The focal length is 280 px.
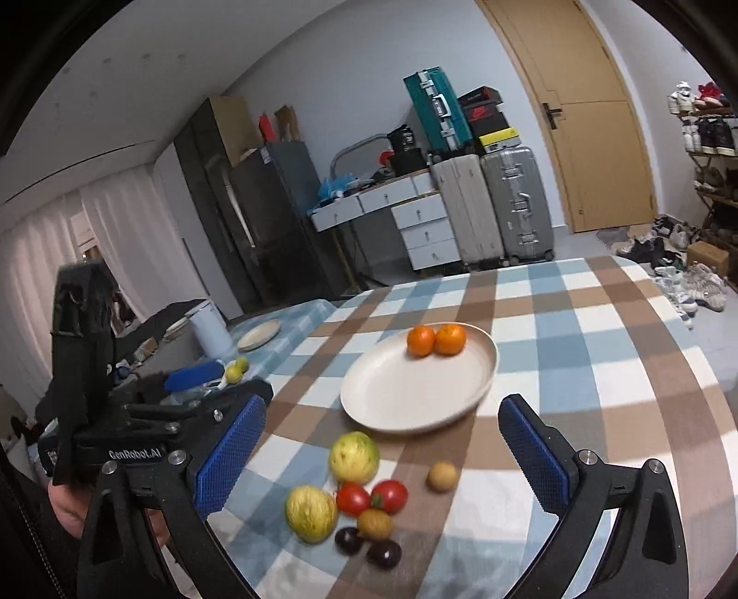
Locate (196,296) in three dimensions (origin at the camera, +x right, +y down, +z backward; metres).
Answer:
(-2.614, -0.310, -3.359)

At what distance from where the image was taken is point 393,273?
2910 mm

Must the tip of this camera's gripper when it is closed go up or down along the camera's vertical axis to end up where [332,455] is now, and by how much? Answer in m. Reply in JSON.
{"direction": "down", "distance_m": 0.103}

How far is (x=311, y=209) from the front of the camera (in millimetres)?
2663

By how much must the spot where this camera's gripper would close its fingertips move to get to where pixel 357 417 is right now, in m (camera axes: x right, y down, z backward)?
(-0.032, 0.088, -0.214)

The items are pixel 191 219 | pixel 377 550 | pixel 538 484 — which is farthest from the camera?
pixel 191 219

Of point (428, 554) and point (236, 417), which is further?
point (428, 554)

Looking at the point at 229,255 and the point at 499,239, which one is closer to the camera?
the point at 499,239

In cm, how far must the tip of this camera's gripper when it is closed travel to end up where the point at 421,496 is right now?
17.7

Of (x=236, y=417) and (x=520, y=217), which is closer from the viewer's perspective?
(x=236, y=417)

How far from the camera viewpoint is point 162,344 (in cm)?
123.7

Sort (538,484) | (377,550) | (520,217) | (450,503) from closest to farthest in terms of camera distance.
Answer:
(538,484)
(377,550)
(450,503)
(520,217)

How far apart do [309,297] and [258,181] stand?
4.546 ft

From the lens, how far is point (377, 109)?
235.9cm

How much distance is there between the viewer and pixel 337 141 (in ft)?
8.740

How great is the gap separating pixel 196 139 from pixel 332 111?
185.5cm

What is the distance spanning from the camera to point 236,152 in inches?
101.51

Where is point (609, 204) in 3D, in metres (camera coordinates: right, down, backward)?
(2.404, -1.211, -2.094)

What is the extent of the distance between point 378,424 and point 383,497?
12.3 centimetres

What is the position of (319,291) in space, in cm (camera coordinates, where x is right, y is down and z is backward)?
(-64.6, -28.3, -286.5)

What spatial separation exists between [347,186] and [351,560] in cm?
277.2

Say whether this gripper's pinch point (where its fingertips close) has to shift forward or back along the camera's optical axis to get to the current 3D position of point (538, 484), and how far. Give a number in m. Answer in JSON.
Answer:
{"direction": "back", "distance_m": 0.059}

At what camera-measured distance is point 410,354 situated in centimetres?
46.2

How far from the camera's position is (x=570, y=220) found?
2371 millimetres

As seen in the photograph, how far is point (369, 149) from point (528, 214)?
1.679m

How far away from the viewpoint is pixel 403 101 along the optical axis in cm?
223.7

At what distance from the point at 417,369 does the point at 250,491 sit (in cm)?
30.2
